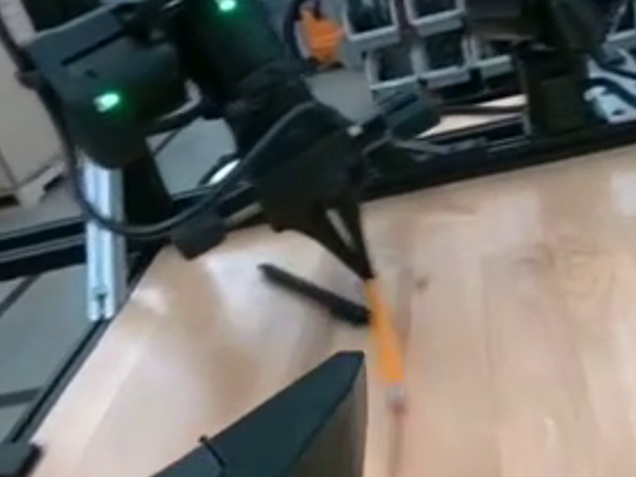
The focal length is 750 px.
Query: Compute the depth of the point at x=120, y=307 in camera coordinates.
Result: I'd estimate 0.594 meters.
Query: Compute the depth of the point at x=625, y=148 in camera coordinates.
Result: I'd estimate 0.568 meters.
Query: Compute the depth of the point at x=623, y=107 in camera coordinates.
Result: I'd estimate 0.577 meters.
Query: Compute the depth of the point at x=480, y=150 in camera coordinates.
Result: I'd estimate 0.597 meters.
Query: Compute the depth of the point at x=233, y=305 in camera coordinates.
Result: I'd estimate 0.542 meters.
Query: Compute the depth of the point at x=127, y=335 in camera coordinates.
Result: I'd estimate 0.553 meters.
